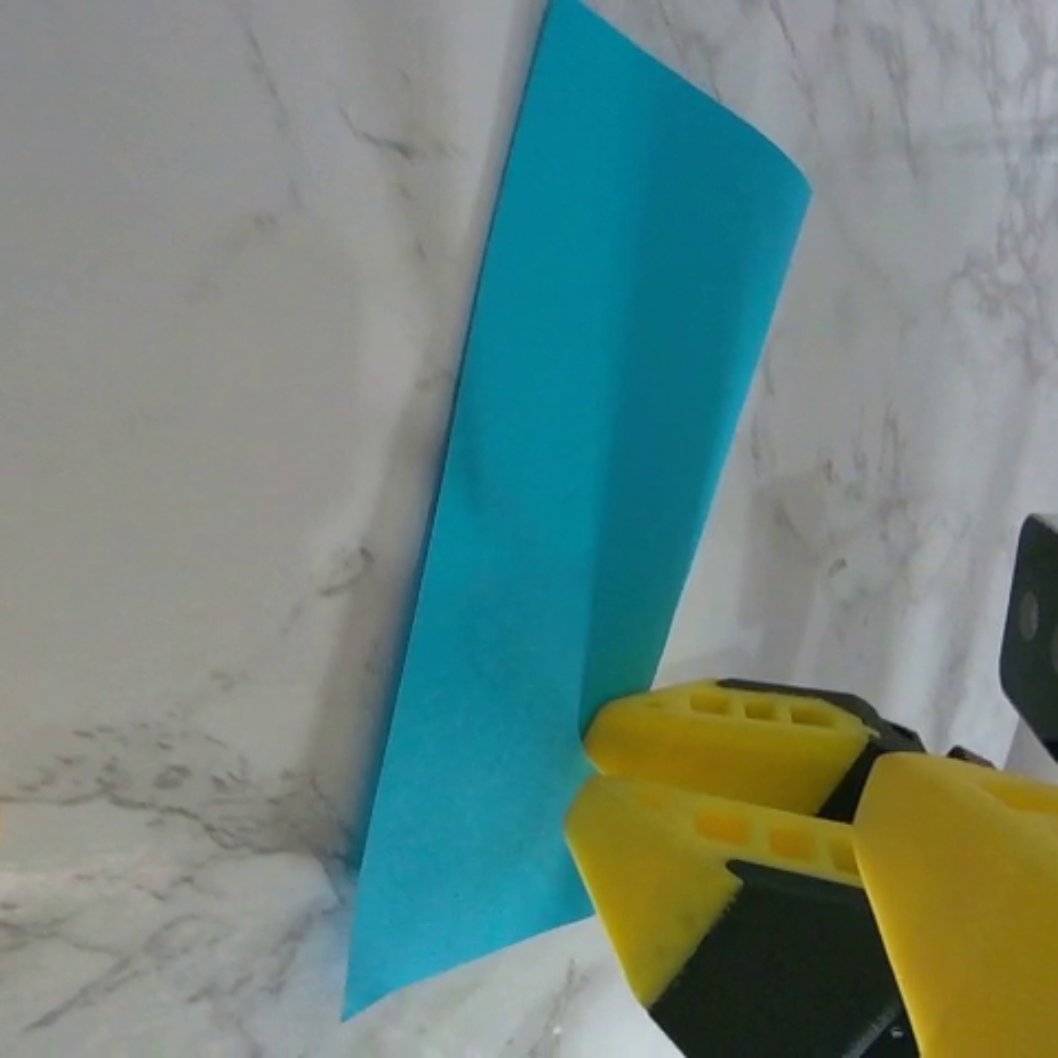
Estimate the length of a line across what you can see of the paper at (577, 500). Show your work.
Actual span ≈ 19.9 cm
Opposite edges: (462, 962), (682, 83)
Span in the image = √((682 − 462)² + (962 − 83)²) = 906 px
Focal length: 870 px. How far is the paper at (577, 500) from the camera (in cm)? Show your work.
Distance from the camera = focal length × actual span ÷ span in the image = 870 × 19.9 ÷ 906 = 19.1 cm
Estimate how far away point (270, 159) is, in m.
0.125
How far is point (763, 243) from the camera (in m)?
0.220
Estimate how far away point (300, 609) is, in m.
0.147
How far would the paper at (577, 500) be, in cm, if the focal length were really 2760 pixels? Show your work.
Distance from the camera = focal length × actual span ÷ span in the image = 2760 × 19.9 ÷ 906 = 60.6 cm
